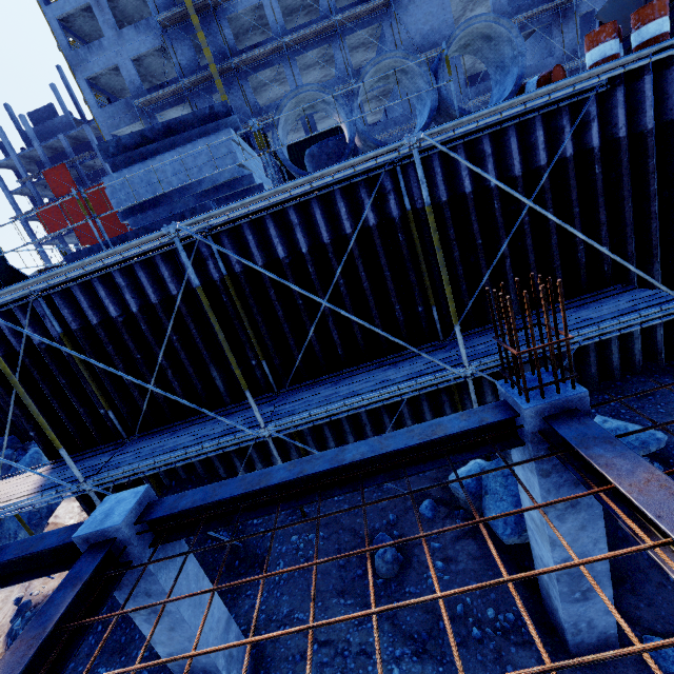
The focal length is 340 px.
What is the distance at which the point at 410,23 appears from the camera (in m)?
25.2

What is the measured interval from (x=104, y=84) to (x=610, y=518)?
1629 inches

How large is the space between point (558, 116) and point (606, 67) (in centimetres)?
172

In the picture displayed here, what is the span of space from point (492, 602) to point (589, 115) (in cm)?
858

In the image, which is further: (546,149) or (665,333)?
(665,333)

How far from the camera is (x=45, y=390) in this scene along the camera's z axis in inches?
317

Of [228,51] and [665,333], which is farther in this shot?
[228,51]

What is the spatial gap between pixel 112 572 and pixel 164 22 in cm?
3432

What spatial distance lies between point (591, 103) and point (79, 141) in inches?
2695

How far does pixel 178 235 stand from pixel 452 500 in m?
6.75

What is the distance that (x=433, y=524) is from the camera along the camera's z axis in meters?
6.10

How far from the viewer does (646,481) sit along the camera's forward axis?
2361 millimetres

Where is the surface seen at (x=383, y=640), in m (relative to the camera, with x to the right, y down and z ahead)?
(0.69, 4.47, 4.95)

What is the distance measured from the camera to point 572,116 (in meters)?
6.48

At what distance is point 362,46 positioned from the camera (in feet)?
94.7

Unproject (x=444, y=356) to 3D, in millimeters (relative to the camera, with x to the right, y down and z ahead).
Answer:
(2200, 397, 6867)

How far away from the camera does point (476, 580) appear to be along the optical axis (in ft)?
17.0

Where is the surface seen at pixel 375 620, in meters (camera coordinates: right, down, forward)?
(0.26, 1.89, 2.24)

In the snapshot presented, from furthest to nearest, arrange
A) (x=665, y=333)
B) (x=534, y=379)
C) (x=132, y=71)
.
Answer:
(x=132, y=71), (x=665, y=333), (x=534, y=379)

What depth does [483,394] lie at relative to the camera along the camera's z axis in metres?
8.16

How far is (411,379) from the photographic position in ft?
21.4

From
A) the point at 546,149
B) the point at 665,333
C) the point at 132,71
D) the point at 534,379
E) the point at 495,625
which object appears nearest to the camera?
the point at 534,379

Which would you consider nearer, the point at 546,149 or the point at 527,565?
the point at 527,565
